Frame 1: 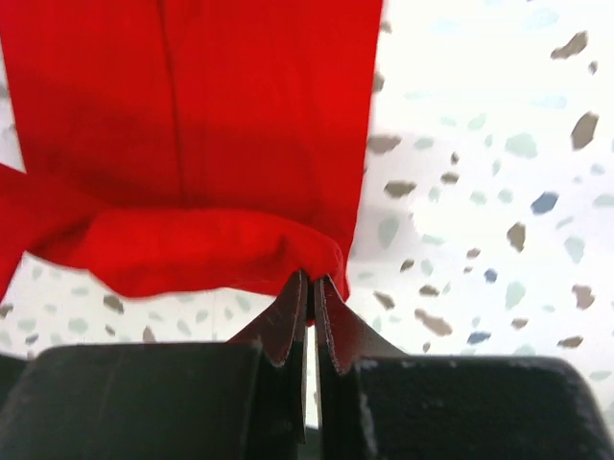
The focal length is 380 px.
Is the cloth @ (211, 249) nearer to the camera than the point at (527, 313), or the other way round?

The cloth @ (211, 249).

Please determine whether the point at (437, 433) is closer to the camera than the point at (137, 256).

Yes.

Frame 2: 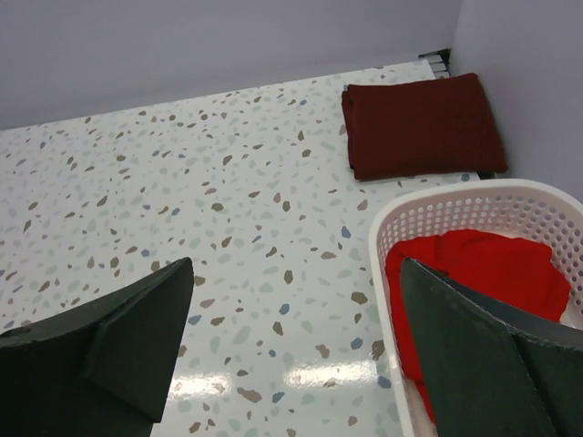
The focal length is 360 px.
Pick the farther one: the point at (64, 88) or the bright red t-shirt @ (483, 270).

The point at (64, 88).

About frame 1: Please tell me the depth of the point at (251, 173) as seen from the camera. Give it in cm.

About 24.8 centimeters.

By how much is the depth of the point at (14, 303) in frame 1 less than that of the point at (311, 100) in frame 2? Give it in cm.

35.9 centimeters.

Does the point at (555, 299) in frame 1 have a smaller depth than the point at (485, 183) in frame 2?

Yes.

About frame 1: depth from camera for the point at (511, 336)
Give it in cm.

About 26.5 centimeters.

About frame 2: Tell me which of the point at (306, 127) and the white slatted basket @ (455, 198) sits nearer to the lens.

The white slatted basket @ (455, 198).

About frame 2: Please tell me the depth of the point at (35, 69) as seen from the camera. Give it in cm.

About 71.2 centimeters.

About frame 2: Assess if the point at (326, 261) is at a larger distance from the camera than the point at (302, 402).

Yes.

